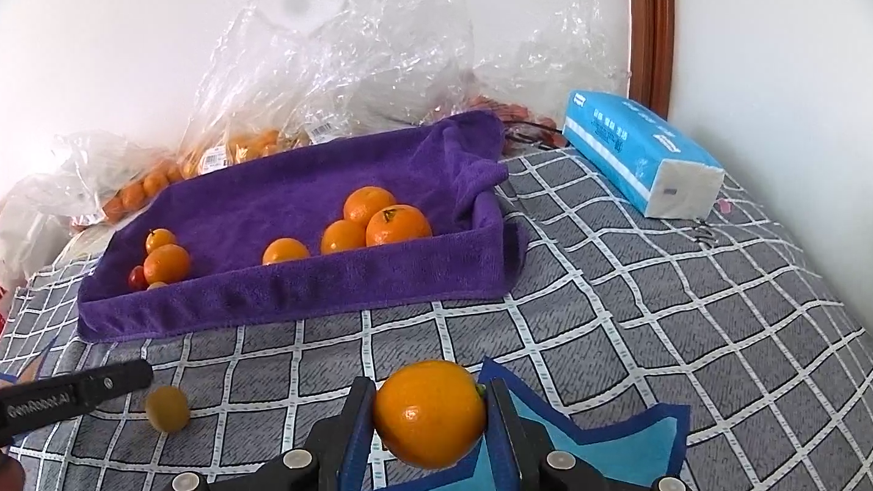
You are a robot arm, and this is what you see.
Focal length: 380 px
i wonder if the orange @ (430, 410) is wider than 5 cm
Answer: no
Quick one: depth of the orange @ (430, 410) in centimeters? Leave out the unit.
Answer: 9.7
